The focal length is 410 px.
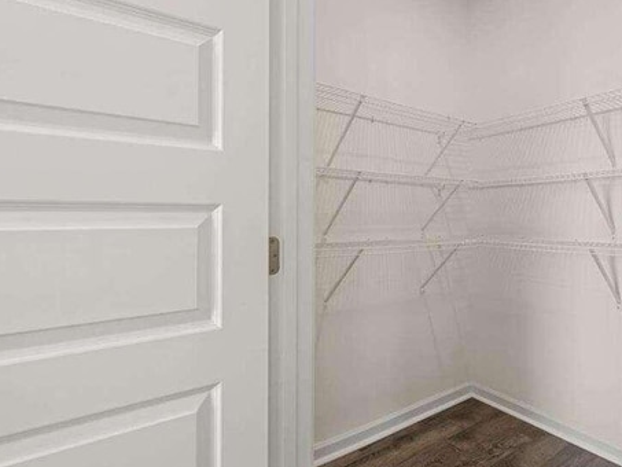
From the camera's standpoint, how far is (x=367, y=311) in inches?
81.6

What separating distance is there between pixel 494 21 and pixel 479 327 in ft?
6.00

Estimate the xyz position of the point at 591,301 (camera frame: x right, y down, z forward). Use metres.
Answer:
(1.35, 0.33, 1.85)

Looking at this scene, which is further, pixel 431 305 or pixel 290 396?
pixel 431 305

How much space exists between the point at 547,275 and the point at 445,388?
88cm

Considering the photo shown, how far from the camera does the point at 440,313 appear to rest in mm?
2344

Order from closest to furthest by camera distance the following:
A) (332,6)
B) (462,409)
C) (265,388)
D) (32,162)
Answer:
(32,162) < (265,388) < (332,6) < (462,409)

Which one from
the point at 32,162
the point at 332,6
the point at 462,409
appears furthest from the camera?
the point at 462,409

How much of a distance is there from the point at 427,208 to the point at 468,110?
72cm

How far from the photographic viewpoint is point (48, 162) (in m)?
0.77

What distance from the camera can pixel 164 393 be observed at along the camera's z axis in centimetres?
89

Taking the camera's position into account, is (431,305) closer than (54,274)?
No

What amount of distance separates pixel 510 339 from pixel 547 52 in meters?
1.57

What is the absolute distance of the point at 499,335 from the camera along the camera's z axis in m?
2.30

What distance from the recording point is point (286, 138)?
3.33ft

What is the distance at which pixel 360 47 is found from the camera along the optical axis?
6.59ft

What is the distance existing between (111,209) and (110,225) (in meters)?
0.03

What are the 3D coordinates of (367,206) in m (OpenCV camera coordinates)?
(0.29, -0.14, 2.05)

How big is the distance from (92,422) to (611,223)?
2.04 meters

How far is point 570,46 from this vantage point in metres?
1.90

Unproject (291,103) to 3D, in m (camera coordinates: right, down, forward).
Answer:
(-0.04, -0.32, 1.02)

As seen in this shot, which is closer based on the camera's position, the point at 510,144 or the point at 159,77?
the point at 159,77

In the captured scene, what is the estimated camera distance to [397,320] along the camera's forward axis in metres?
2.18
